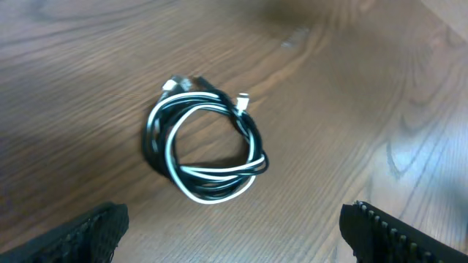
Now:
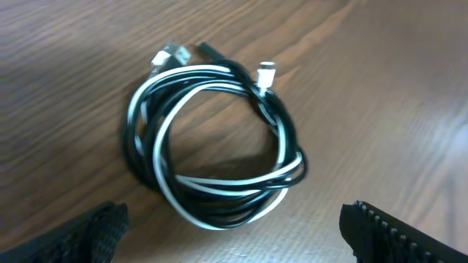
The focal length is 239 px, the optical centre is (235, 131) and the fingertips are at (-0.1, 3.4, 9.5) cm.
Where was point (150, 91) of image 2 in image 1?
[162, 108]
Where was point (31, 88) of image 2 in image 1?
[77, 101]
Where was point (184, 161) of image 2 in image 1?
[184, 157]
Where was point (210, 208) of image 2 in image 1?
[202, 188]
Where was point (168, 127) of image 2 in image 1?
[175, 133]
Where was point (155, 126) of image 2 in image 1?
[166, 132]
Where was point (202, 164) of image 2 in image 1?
[196, 160]
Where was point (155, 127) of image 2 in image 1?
[166, 132]
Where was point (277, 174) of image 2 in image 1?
[248, 166]
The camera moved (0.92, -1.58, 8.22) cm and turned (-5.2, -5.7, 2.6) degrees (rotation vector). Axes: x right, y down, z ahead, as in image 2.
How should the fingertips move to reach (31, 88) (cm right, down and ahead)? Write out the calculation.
Same point in image 1: (77, 101)
Lens distortion: small
With the camera's turn undone = (77, 101) rotated by (5.2, 5.7, -2.6) degrees = (106, 87)
Shift in x = 106 - 31 = 75 px
Pixels from centre = 106 - 235 = -129 px
Depth = (focal length × move right - pixels from centre × move ahead) / shift = (239 × 0.92 - (-129) × 8.22) / 75 = (219.88 - (-1060.38)) / 75 = 1280.26 / 75 = 17.1 cm
Right of the camera ≈ -14.9 cm
Down from the camera ≈ -3.1 cm
From the fingertips = (right, down, depth) - fingertips = (-14.9, -3.1, 17.1) - (-0.1, 3.4, 9.5) = (-14.8, -6.5, 7.6) cm
Between the fingers? no
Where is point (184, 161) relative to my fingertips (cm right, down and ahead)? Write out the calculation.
Same point in image 1: (184, 157)
Lens distortion: small
With the camera's turn undone = (184, 157) rotated by (5.2, 5.7, -2.6) degrees = (209, 137)
Shift in x = 209 - 184 = 25 px
Pixels from centre = 209 - 235 = -26 px
Depth = (focal length × move right - pixels from centre × move ahead) / shift = (239 × 0.92 - (-26) × 8.22) / 25 = (219.88 - (-213.72)) / 25 = 433.6 / 25 = 17.3 cm
Right of the camera = (x - centre x) × depth / focal length = (184 - 235) × 17.3 / 239 = -3.7 cm
Down from the camera = (y - centre y) × depth / focal length = (161 - 131) × 17.3 / 239 = 2.2 cm
From the fingertips = (right, down, depth) - fingertips = (-3.7, 2.2, 17.3) - (-0.1, 3.4, 9.5) = (-3.6, -1.2, 7.8) cm
Between the fingers? no
